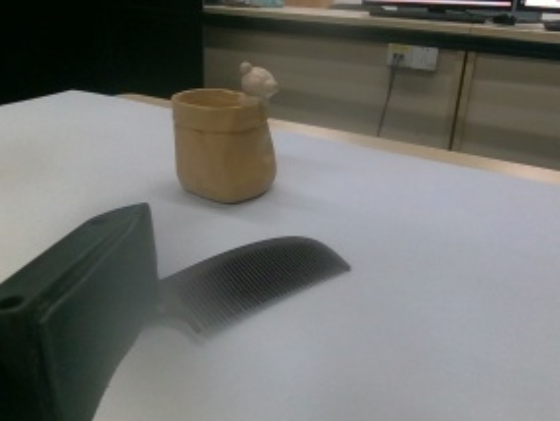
Operator: If a cloth were dragged sideways across the view toward the left, which would be the final one it met, the wall socket or the dark plastic comb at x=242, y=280?
Robot: the dark plastic comb
Operator: If the wall socket and the dark plastic comb exchange spots in this image, where does the dark plastic comb sit relative to the wall socket, left or right?
Robot: right
